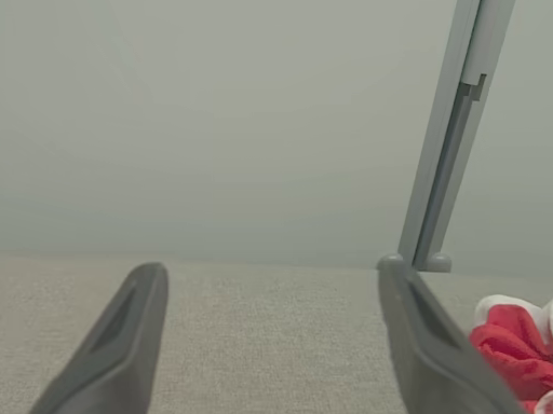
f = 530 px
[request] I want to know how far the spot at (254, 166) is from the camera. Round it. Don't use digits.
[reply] sixty-seven centimetres
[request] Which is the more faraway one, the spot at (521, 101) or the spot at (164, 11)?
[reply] the spot at (521, 101)
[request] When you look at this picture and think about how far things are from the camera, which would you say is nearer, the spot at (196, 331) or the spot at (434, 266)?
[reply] the spot at (196, 331)
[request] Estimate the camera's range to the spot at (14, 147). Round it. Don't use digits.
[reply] sixty-one centimetres
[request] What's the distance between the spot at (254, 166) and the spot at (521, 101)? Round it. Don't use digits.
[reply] thirty-six centimetres
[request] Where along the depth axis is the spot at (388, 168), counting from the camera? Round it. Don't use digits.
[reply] seventy centimetres
